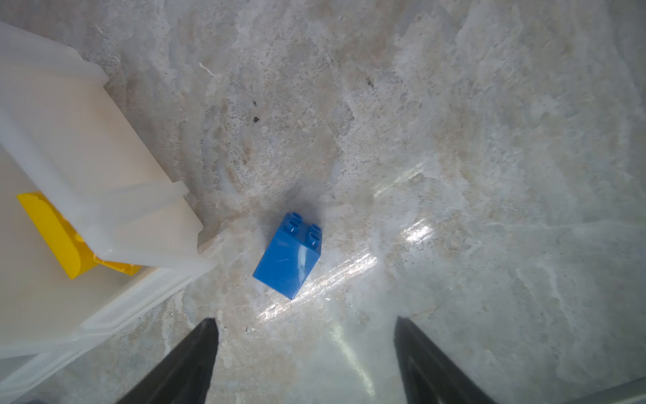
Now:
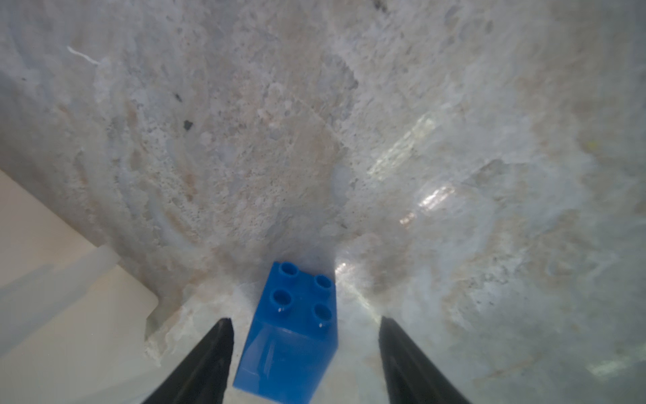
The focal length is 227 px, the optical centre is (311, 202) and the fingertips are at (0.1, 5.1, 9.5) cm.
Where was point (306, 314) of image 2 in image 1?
[305, 236]
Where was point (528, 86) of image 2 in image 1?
[437, 138]
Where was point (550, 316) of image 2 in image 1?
[446, 277]
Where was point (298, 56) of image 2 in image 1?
[325, 98]
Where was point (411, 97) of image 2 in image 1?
[380, 131]
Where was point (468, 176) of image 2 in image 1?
[405, 180]
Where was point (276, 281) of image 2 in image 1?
[289, 219]
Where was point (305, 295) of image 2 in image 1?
[305, 230]
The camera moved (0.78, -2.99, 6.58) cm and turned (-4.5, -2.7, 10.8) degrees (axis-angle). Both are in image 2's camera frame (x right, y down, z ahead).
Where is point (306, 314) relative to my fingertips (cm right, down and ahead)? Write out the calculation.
Match in image 1: (305, 236)
Lens distortion: small
Without the rotation = (305, 236) rotated by (4.5, 2.7, -10.8) degrees = (320, 218)
Disparity in y = 218 - 314 = -96 px
Pixels from centre = 218 - 202 = 16 px
Depth = (focal length × move down - pixels from centre × move ahead) / disparity = (227 × (-2.99) - 16 × 6.58) / (-96) = (-678.73 - 105.28) / (-96) = -784.01 / (-96) = 8.2 cm
Right of the camera ≈ -0.2 cm
Down from the camera ≈ 3.8 cm
From the fingertips = (right, down, depth) - fingertips = (-0.2, 3.8, 8.2) - (0.1, 5.1, 9.5) = (-0.3, -1.3, -1.3) cm
Is that point where the fingertips would close? maybe
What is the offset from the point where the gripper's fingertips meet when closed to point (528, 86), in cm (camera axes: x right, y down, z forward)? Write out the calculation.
Match in image 1: (437, 138)
Lens distortion: small
Without the rotation = (437, 138) rotated by (4.5, 2.7, -10.8) degrees = (438, 91)
Disparity in x = 438 - 528 = -90 px
Pixels from centre = 438 - 311 = 127 px
Depth = (focal length × move right - pixels from centre × move ahead) / disparity = (227 × 0.78 - 127 × 6.58) / (-90) = (177.06 - 835.66) / (-90) = -658.6 / (-90) = 7.3 cm
Right of the camera ≈ 7.0 cm
Down from the camera ≈ -3.5 cm
From the fingertips = (right, down, depth) - fingertips = (7.0, -3.5, 7.3) - (0.1, 5.1, 9.5) = (6.9, -8.6, -2.2) cm
Is that point where the fingertips would close? no
